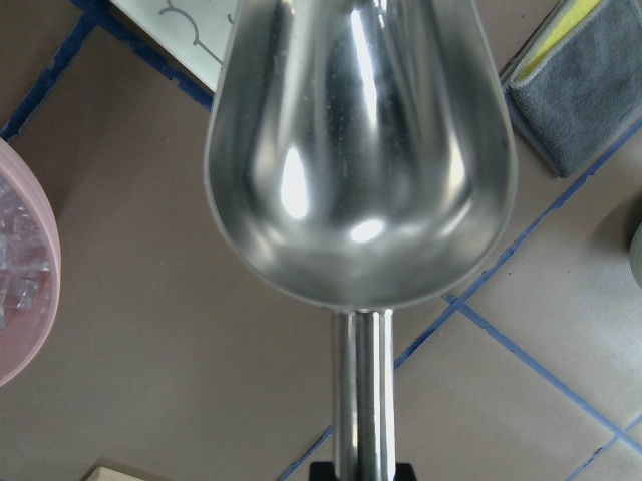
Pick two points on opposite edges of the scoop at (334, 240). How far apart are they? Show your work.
True span ≈ 7.9 cm
Edge pixels: (227, 240), (496, 240)
Span in the image = 496 − 227 = 269 px
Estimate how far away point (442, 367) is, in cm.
50.8
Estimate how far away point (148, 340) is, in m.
0.401
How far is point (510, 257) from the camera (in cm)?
46.4
